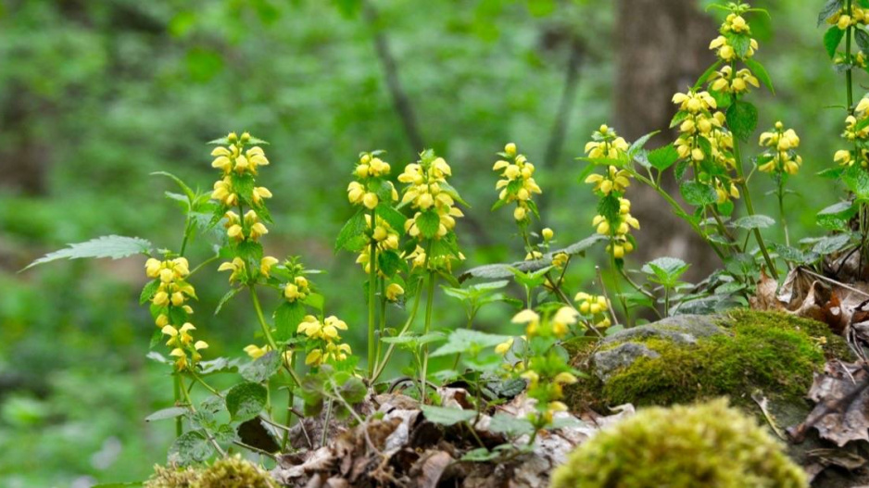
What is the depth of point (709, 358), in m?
1.515
